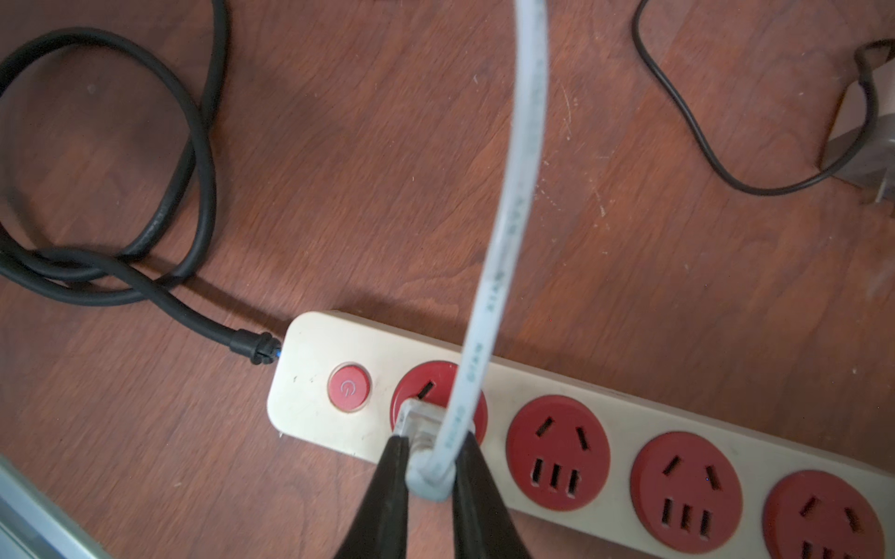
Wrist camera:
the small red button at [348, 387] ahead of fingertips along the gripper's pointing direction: 0.025 m
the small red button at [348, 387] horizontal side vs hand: left
